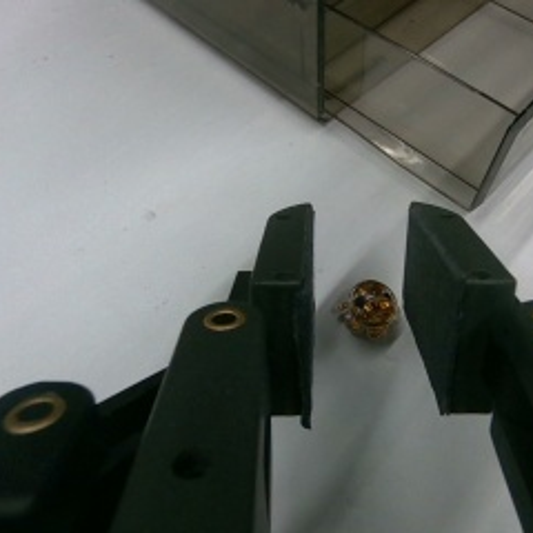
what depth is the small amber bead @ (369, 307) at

11 centimeters

